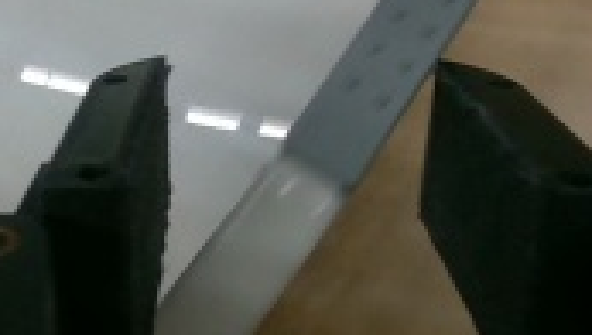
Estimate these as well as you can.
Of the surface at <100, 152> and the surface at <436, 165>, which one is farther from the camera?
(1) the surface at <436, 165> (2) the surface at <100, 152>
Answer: 1
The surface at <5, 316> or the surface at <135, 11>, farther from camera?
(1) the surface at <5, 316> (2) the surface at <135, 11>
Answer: 2
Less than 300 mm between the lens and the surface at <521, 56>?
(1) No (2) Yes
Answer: 2
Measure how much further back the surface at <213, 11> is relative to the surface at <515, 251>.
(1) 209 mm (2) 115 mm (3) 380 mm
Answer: 2
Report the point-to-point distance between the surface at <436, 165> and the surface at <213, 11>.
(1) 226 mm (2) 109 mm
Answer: 2
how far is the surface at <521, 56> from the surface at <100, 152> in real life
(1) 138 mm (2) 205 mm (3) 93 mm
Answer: 1
